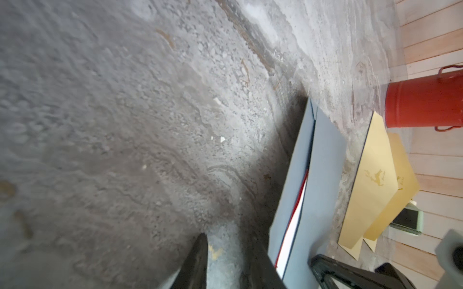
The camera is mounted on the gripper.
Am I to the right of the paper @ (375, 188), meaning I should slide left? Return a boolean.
False

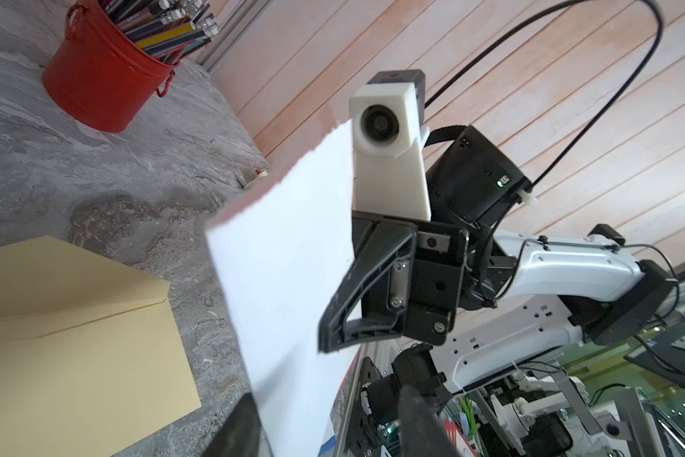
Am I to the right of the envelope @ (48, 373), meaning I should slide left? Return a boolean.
True

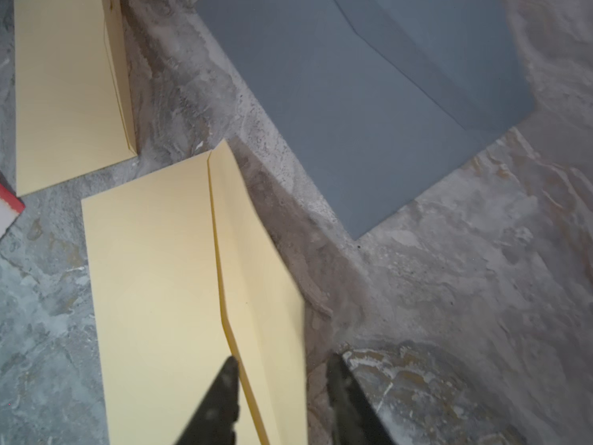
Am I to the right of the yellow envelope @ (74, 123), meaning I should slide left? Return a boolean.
True

